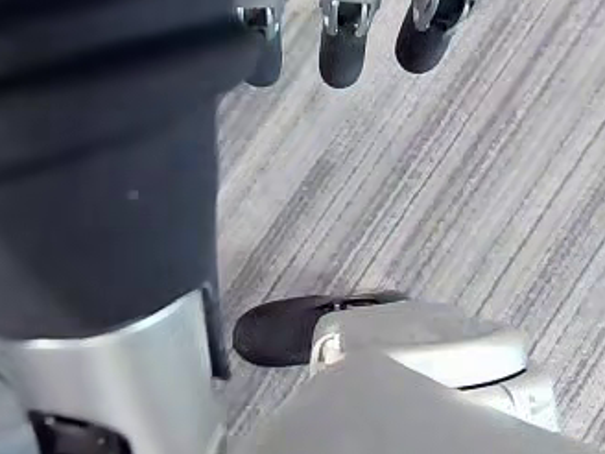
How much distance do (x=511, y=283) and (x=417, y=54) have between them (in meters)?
0.416

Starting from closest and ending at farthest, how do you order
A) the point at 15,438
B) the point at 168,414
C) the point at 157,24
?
the point at 157,24, the point at 168,414, the point at 15,438

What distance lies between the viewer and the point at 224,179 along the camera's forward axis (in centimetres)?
58.5

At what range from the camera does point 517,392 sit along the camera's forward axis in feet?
0.899

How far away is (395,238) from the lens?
21.98 inches

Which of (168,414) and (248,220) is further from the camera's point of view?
(248,220)

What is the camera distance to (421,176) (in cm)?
56.8

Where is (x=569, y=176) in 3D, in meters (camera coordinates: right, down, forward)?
(0.262, -0.051, 0.557)

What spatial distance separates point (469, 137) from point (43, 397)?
0.559 m

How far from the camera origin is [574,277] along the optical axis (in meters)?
0.541

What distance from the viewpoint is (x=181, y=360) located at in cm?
6.4

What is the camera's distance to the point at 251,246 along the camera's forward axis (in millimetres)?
568

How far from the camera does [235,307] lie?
0.560 m

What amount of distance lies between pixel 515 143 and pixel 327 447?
0.492 meters

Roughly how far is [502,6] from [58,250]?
0.635 metres

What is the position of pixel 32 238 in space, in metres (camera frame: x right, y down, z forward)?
(-0.025, 0.001, 0.049)

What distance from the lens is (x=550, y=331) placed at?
534 mm

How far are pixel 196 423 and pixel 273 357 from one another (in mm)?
474

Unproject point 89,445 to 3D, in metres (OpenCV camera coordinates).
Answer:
(-0.025, 0.026, 0.065)

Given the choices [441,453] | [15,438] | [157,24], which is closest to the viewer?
[157,24]

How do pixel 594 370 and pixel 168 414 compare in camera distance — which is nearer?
pixel 168 414

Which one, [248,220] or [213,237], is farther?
[248,220]
